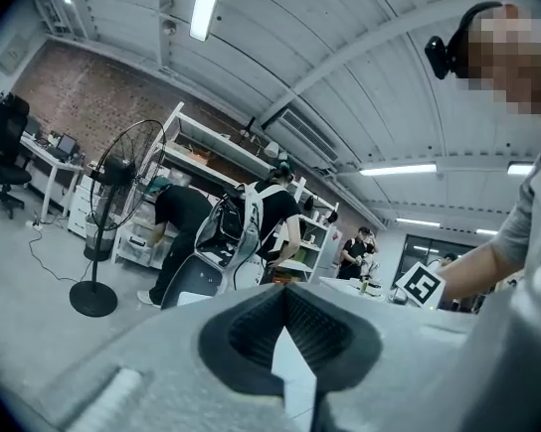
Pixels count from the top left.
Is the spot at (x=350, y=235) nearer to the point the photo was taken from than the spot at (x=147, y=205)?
Nope
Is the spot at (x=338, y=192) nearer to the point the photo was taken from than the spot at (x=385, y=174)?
Nope
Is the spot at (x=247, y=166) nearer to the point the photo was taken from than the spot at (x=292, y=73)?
Nope
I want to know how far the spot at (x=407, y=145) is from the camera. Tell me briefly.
Maybe 5.2 ft.
